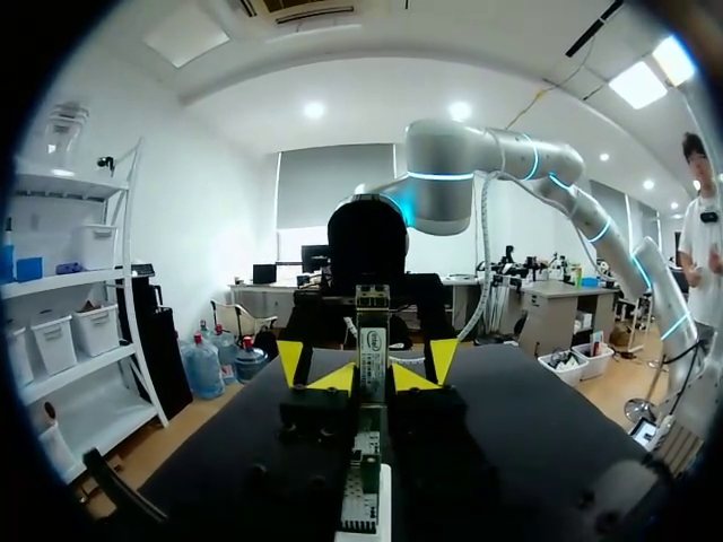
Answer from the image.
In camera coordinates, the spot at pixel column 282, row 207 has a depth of 303 centimetres.
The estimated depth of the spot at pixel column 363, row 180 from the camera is 291 centimetres.
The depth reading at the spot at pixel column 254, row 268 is 254 centimetres.
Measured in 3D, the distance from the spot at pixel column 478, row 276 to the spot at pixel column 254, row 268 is 262 centimetres.
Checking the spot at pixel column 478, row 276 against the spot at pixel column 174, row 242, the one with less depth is the spot at pixel column 174, row 242.
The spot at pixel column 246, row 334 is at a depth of 182 centimetres.
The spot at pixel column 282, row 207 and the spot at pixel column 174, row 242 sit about 169 centimetres from each other.
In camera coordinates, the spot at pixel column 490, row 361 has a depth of 52 centimetres.
